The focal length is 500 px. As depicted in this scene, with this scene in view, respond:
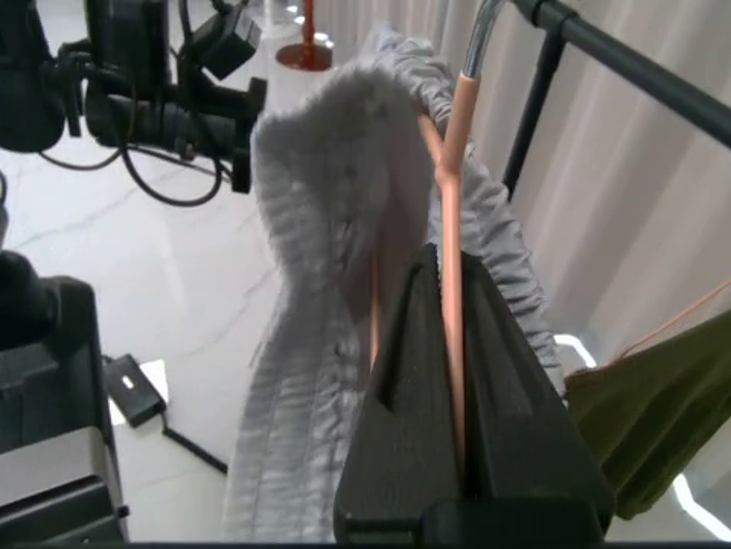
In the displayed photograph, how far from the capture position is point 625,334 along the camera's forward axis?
1.41 meters

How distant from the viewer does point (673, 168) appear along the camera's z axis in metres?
1.17

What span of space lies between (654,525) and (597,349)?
523mm

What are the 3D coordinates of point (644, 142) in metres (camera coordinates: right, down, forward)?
(0.702, -0.332, 1.181)

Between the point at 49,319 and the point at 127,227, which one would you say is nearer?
the point at 49,319

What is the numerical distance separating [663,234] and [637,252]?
109mm

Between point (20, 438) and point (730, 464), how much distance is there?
1.42m

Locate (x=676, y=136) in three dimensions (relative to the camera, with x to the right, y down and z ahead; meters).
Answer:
(0.754, -0.334, 1.130)

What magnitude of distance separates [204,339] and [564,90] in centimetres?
133.7

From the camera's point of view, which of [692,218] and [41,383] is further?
[692,218]

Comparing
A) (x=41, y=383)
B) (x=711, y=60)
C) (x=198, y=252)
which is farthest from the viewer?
(x=198, y=252)

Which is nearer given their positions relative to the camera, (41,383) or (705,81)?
(41,383)

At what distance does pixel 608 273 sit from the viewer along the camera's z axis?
4.734 ft

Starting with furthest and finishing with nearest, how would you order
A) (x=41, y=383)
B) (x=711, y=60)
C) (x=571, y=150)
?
1. (x=571, y=150)
2. (x=711, y=60)
3. (x=41, y=383)

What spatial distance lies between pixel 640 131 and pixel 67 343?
1265mm

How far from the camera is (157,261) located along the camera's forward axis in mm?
1789

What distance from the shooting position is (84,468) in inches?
17.59

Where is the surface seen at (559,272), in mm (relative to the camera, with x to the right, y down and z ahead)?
(640, -8, 1578)

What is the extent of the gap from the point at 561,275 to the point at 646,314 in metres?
0.31

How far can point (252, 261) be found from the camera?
1.83 m

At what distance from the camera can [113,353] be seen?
149.1cm

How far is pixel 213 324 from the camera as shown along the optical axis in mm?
1602

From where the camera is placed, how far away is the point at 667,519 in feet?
4.08
